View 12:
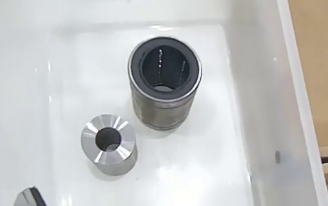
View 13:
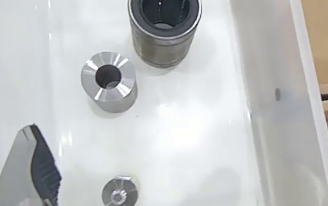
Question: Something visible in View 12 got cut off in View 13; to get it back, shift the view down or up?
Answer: Up

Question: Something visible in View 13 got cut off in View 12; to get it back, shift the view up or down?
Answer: Down

